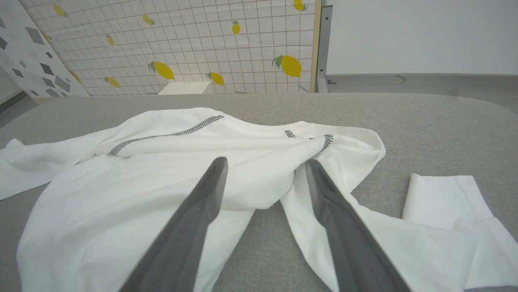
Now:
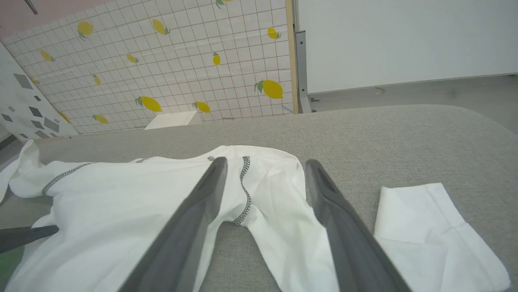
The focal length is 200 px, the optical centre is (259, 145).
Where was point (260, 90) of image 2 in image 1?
[278, 65]
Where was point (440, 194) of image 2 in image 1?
[471, 187]
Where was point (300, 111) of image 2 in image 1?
[316, 92]
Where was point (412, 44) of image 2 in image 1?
[443, 33]
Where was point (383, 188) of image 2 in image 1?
[414, 175]
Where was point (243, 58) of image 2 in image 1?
[264, 29]
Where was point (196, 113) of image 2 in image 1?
[209, 85]
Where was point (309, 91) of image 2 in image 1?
[327, 72]
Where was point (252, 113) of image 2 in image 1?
[266, 90]
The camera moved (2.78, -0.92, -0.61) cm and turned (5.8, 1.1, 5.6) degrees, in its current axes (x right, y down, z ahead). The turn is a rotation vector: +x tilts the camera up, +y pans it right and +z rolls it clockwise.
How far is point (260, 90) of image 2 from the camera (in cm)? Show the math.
Same point in image 1: (278, 65)
Lens distortion: small
With the camera's turn undone = (278, 65) rotated by (-5.8, -1.1, -5.6) degrees = (267, 86)
Shift in x = 267 - 260 = 7 px, too small to triangulate
Depth by eye: about 85.1 cm
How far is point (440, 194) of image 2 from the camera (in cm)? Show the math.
Same point in image 1: (471, 187)
Lens distortion: too large to triangulate
Depth by eye: about 20.0 cm
